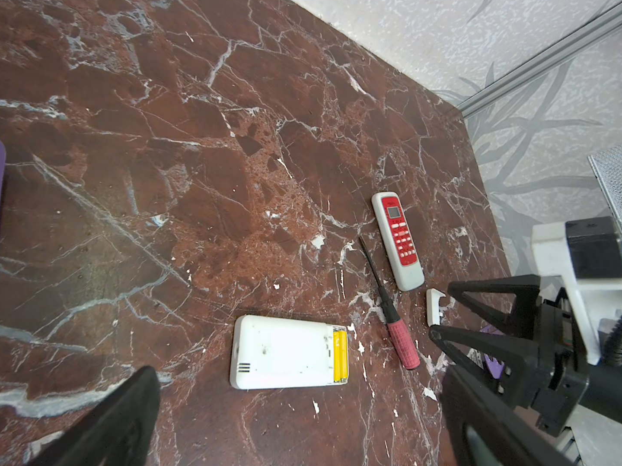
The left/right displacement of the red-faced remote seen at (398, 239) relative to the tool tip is 14.2 cm to the right.
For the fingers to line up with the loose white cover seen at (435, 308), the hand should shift 20.2 cm to the right.
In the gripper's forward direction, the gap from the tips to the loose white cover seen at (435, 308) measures 26.5 cm.
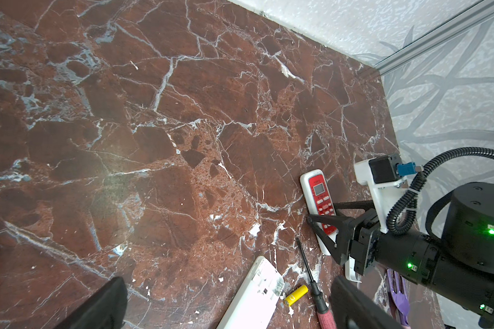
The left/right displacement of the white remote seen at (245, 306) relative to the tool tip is 2.2 cm to the right.
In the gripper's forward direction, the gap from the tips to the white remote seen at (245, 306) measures 9.3 cm.
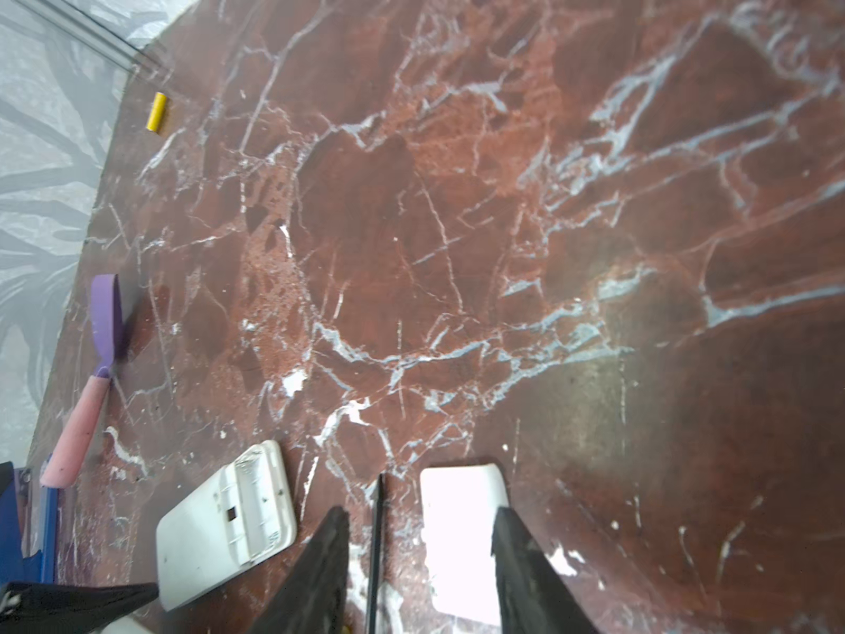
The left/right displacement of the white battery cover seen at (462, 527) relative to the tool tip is 1.9 cm to the right.
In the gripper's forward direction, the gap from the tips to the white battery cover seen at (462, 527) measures 2.7 cm.
